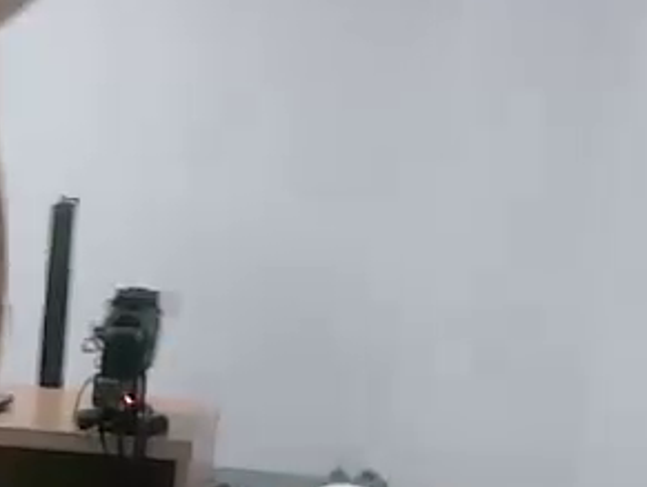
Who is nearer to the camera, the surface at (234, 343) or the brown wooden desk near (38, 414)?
The brown wooden desk near (38, 414)
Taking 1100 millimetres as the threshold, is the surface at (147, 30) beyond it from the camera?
Yes
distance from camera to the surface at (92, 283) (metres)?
1.763 metres
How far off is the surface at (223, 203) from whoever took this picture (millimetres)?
1797 millimetres
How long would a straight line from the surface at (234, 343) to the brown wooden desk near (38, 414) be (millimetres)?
669 millimetres
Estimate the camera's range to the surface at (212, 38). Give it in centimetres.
182.0 centimetres
